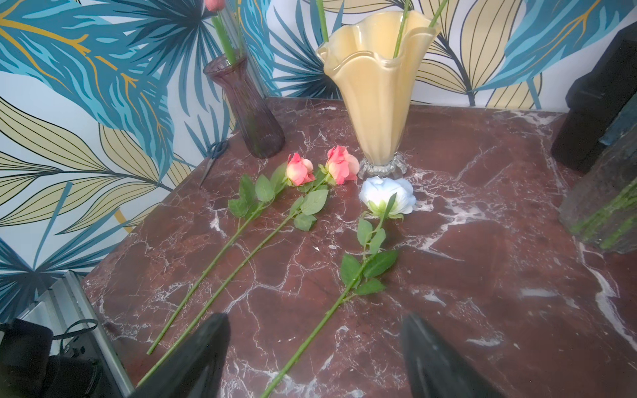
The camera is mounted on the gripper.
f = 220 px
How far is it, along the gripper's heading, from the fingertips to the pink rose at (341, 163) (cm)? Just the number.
34.7
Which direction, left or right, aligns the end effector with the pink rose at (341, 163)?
right
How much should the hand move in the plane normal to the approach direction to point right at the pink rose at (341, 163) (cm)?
right by 5.2; down by 5.2
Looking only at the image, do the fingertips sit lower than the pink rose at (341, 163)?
yes
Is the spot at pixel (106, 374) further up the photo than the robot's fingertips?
no
